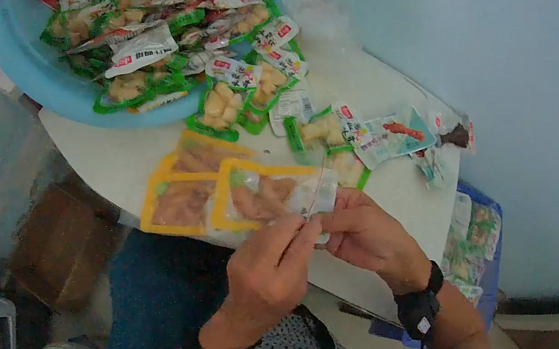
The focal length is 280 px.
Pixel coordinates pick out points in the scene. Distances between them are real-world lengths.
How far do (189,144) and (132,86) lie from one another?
4.63 inches

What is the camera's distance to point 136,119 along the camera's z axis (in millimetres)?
346

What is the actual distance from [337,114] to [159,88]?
266 mm

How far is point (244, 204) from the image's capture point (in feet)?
1.00

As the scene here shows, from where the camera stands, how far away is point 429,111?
1.576 ft

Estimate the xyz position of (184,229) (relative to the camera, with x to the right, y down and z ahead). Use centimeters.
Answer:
(-11.5, 6.7, 32.0)

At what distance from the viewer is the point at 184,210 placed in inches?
12.75

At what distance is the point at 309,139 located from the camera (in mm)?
397

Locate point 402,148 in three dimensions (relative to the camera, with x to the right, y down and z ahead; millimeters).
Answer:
(206, -44, 433)

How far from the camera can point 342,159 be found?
412 mm

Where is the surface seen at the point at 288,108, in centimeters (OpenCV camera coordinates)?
(1.5, -10.1, 42.1)

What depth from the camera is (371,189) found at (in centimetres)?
39.9

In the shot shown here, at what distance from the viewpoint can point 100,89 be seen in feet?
0.88

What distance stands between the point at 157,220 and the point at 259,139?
0.19 metres

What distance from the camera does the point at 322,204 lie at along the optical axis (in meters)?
0.31

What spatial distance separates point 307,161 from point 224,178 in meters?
0.13
